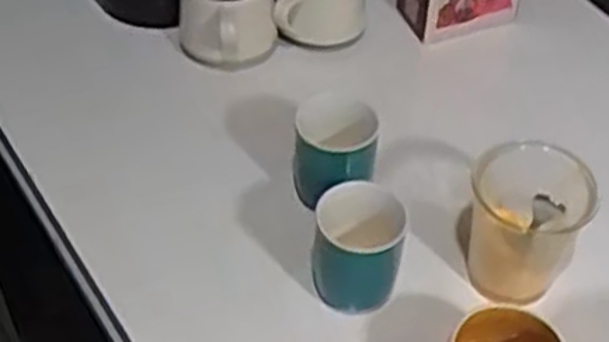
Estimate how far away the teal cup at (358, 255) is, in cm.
67.0
